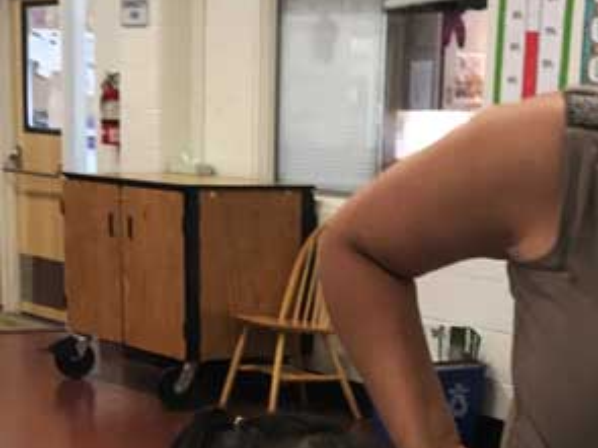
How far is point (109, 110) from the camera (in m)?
6.688
